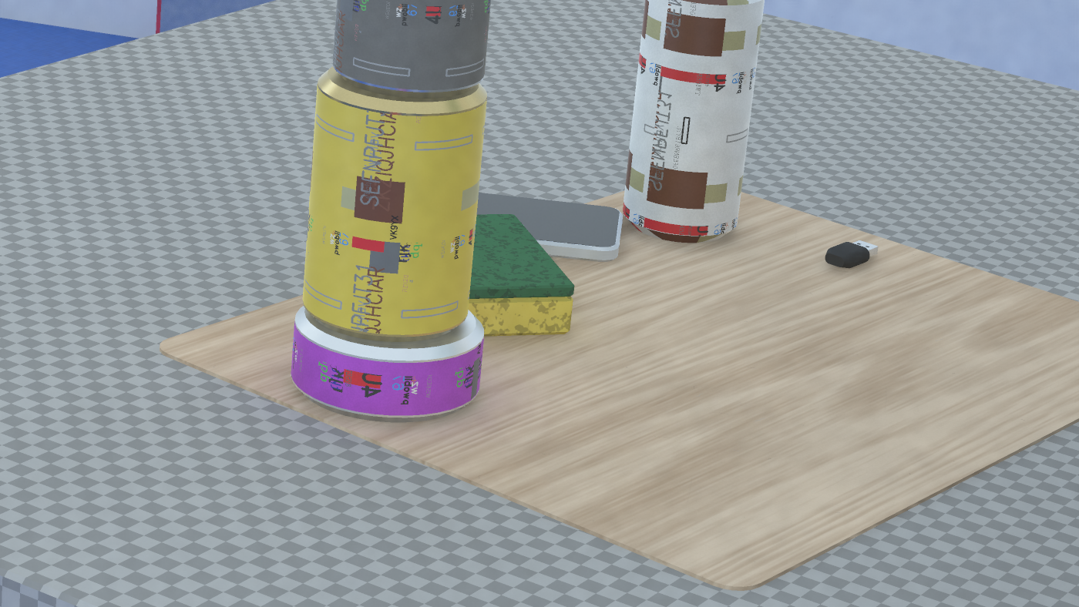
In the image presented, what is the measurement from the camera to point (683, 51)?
5.037 feet

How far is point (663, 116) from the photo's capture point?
1551 mm

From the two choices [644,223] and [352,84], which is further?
[644,223]

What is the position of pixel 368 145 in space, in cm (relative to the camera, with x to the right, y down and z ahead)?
(-7.3, -6.7, 127.6)

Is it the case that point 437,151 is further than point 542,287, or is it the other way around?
point 542,287

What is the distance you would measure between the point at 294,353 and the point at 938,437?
0.963ft

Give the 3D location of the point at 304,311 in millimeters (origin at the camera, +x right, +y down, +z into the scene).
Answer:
(-105, 4, 1336)

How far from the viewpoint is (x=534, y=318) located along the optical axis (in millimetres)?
1426

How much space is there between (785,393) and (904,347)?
97mm

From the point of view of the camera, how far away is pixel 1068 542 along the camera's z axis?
1.267m

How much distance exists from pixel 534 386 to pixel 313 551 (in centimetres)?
20.8

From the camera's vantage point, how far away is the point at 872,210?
1.662 metres

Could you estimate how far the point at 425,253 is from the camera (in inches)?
51.00

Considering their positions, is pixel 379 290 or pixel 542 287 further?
pixel 542 287

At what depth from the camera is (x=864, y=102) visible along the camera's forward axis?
1.860 metres

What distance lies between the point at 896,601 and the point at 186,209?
0.515 m

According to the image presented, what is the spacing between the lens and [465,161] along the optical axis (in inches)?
50.88
